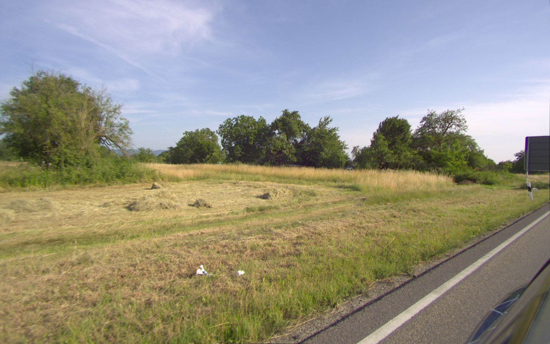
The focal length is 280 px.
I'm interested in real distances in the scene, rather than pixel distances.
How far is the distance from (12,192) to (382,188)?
20799mm

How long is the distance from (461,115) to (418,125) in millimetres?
6069

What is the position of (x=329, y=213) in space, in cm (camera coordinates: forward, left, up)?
(981, -201, -150)

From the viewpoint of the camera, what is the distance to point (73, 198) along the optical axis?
536 inches

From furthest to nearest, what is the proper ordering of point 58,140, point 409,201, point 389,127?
point 389,127
point 58,140
point 409,201

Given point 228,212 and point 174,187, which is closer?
point 228,212

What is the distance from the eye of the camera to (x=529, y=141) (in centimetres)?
2841

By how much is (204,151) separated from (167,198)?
68.0m

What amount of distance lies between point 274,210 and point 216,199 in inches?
161

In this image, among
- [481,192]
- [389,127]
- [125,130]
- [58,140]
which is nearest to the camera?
[481,192]

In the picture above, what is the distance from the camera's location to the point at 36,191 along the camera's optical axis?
1589 cm

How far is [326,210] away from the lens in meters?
11.4

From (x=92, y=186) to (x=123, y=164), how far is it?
532cm

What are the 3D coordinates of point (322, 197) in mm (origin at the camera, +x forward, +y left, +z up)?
(15003, -2719, -1488)

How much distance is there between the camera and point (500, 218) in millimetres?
8812

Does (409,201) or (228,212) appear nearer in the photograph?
(228,212)

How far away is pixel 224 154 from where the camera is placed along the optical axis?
57.3 meters

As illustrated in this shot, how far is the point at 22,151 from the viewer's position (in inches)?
1140

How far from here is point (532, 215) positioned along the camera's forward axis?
9679 millimetres

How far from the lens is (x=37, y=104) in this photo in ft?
64.9

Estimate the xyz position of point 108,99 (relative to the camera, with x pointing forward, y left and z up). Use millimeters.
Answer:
(23725, 13602, 5559)

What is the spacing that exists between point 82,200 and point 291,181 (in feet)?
50.5

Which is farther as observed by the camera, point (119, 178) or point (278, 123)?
point (278, 123)
